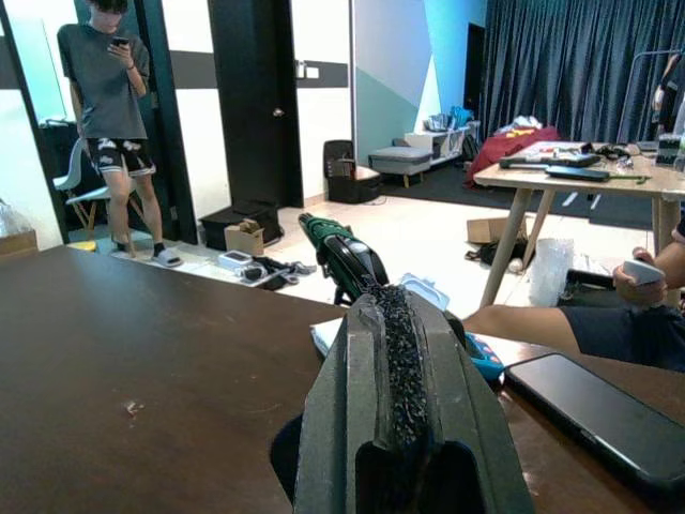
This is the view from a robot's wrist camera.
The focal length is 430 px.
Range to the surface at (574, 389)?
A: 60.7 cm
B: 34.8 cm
B
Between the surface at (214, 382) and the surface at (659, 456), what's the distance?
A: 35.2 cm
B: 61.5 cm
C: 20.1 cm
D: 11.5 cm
A
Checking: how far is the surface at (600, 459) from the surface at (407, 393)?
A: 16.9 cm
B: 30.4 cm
B
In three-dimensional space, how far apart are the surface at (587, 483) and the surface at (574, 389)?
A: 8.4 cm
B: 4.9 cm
A
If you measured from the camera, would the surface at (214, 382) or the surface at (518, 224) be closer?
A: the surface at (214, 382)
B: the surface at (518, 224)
A
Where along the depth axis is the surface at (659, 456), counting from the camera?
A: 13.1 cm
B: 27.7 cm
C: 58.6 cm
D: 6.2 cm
B
